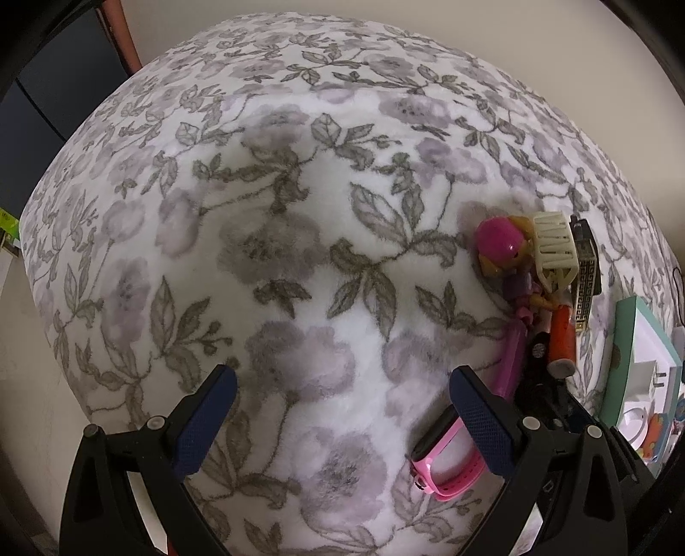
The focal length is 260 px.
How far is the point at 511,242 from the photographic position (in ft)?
0.445

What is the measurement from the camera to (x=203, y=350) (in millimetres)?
147

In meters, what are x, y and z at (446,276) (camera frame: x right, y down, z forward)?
(0.069, -0.012, 0.163)

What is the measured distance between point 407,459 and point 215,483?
0.125 meters

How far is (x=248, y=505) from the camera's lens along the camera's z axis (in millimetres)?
122

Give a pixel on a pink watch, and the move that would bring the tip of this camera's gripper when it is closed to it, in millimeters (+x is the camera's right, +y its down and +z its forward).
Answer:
[445, 461], offset (67, 72, 3)

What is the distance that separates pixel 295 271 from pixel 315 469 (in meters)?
0.123

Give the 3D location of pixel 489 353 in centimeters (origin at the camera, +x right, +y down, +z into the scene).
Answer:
(9.8, 3.9, 15.2)

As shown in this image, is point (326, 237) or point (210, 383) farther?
point (326, 237)

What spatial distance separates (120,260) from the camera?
6.30 inches

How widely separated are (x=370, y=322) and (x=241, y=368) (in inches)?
3.25

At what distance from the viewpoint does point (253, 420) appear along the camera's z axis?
13.8 centimetres

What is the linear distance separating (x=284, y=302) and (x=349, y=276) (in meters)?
0.043

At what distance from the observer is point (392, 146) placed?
0.188 m

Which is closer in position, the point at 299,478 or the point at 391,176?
the point at 299,478

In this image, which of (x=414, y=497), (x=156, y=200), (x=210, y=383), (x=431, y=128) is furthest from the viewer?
(x=431, y=128)

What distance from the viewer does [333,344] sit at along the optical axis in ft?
0.495

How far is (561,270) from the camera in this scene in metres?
0.128
